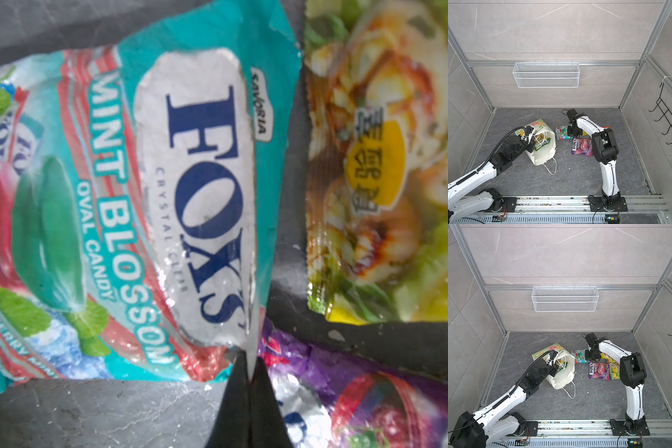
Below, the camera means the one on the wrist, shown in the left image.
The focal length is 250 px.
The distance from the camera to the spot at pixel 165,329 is 90 mm.
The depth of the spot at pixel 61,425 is 169 mm.
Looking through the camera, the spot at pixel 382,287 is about 83 mm away.
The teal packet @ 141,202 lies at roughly 79 mm from the camera.
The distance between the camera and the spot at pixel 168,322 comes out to 89 mm.
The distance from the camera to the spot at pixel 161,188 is 77 mm.
